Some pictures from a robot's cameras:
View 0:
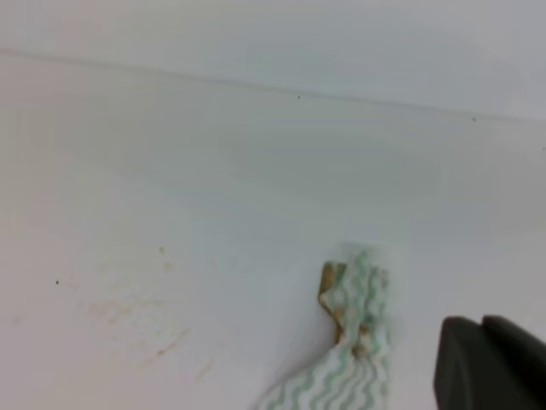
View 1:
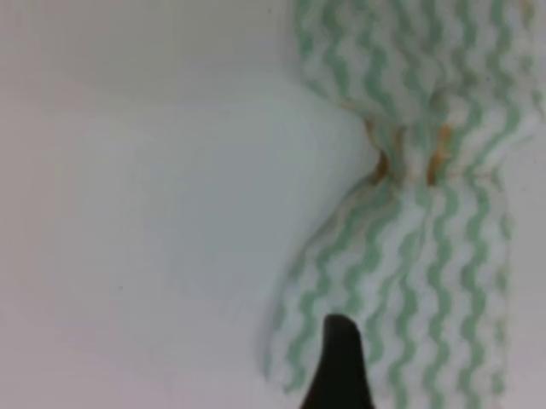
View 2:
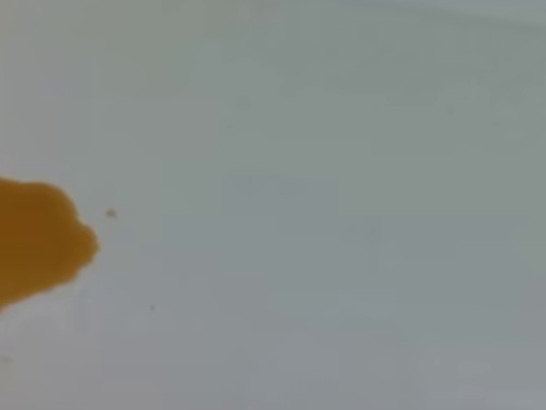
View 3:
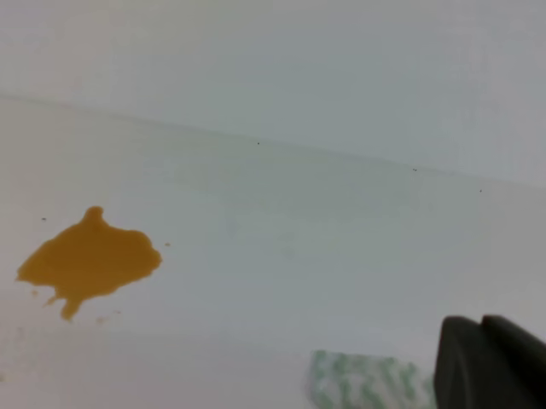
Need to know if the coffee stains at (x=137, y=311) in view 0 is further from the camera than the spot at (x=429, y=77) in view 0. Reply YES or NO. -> NO
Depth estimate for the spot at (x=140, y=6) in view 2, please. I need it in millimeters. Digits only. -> 582
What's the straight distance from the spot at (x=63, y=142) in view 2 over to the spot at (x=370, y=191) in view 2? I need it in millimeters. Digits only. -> 131
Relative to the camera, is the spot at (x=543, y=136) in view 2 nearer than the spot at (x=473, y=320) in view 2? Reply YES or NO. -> NO
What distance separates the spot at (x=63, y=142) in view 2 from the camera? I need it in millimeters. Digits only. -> 473
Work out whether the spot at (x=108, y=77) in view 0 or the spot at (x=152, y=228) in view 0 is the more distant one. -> spot at (x=108, y=77) in view 0
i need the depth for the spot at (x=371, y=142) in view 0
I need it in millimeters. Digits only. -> 540
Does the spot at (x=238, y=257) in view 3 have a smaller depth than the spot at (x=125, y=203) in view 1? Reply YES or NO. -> NO
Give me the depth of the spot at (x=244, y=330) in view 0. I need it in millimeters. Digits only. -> 441
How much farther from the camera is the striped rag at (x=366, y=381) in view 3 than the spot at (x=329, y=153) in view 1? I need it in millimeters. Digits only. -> 99
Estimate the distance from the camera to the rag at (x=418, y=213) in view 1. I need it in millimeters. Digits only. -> 217
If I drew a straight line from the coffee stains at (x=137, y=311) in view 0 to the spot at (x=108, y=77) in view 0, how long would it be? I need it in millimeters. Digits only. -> 284
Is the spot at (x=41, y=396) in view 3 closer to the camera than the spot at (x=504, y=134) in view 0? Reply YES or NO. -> YES
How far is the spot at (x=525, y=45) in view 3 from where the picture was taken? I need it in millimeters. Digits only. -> 519
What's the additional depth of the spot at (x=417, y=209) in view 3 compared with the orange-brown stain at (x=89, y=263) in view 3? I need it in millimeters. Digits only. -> 124
